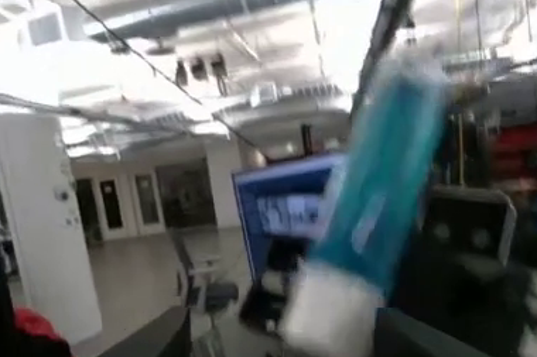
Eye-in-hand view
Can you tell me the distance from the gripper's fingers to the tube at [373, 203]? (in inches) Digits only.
1.5

